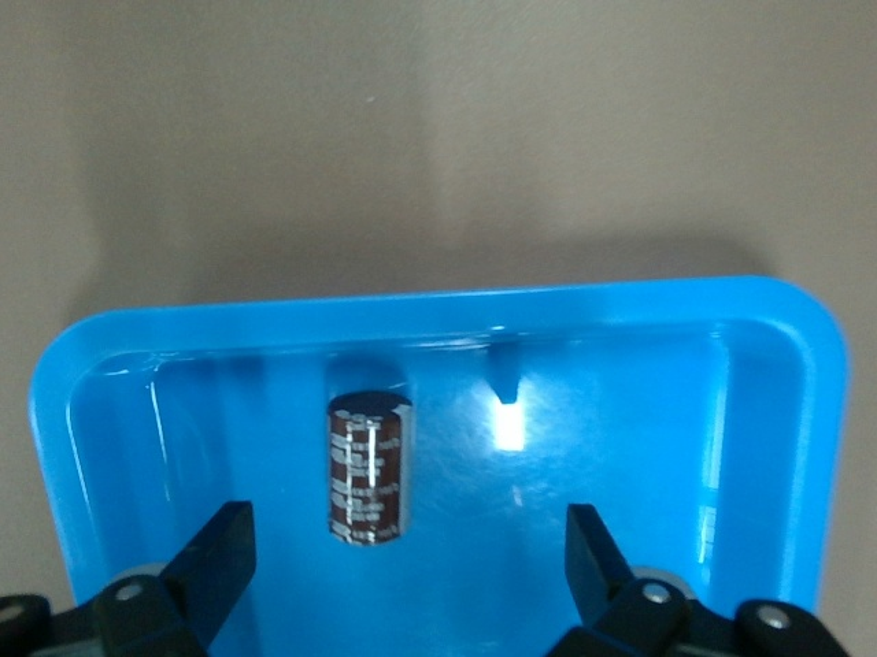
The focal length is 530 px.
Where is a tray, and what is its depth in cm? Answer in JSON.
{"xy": [440, 304], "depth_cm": 16.1}
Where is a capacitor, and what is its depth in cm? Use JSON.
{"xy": [369, 468], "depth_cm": 17.4}
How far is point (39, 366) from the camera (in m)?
0.162
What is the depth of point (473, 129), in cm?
17.9
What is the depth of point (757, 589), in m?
0.202
